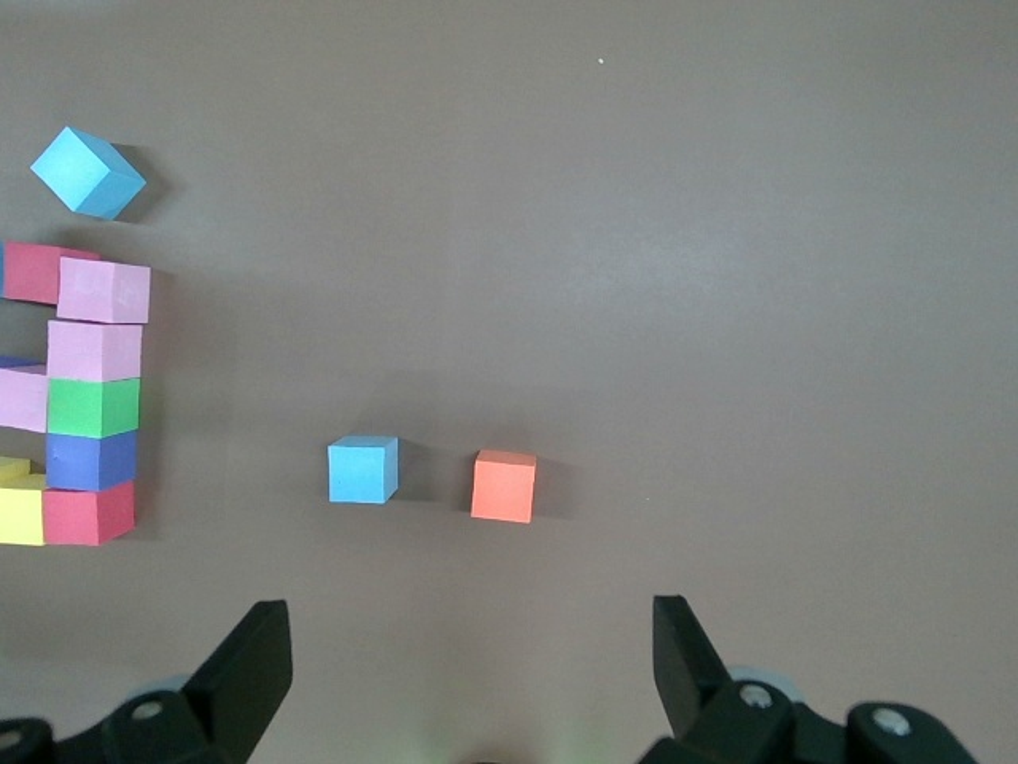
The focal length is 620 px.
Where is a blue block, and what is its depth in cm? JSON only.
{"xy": [83, 167], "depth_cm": 62.0}
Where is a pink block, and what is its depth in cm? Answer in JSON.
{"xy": [107, 293], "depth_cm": 64.1}
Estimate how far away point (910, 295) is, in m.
0.645
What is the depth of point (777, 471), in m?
0.671
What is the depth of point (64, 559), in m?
0.728
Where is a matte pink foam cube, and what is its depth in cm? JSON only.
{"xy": [86, 350], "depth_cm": 63.7}
